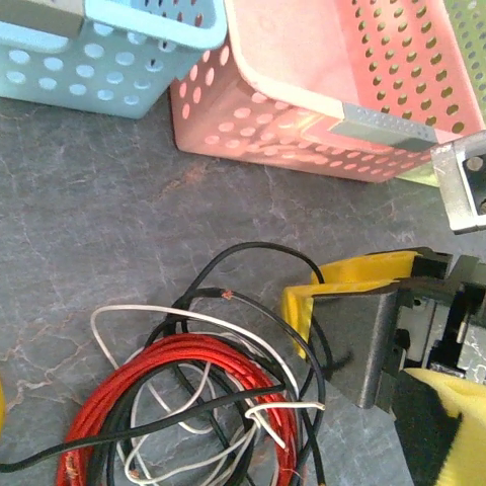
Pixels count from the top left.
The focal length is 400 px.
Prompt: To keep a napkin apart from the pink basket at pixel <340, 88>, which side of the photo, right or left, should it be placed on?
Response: left

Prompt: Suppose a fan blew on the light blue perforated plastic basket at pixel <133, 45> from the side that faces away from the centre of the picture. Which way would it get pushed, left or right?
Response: right

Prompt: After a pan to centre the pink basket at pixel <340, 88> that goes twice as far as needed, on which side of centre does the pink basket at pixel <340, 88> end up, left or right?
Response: left

